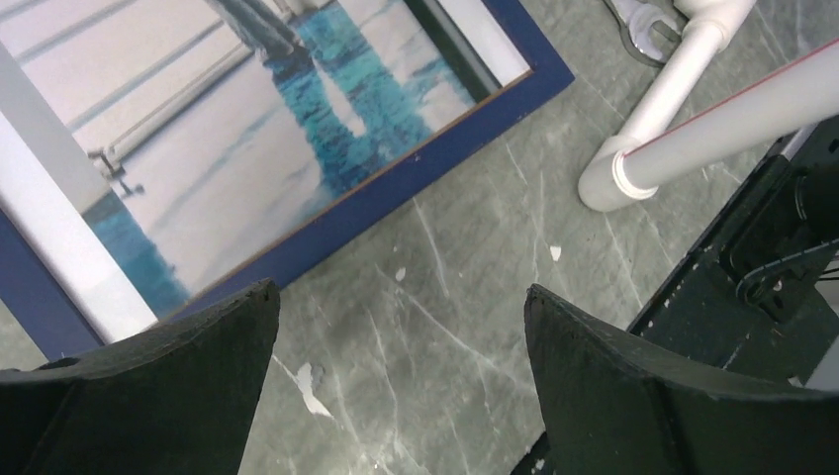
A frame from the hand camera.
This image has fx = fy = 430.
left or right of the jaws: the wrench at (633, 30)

right

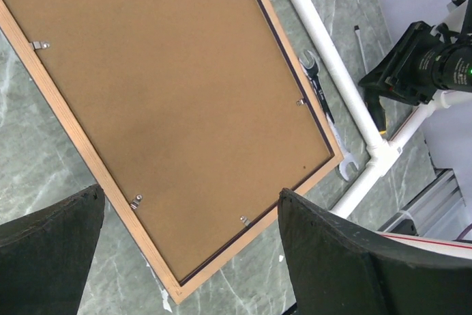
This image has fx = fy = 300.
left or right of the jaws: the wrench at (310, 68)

right

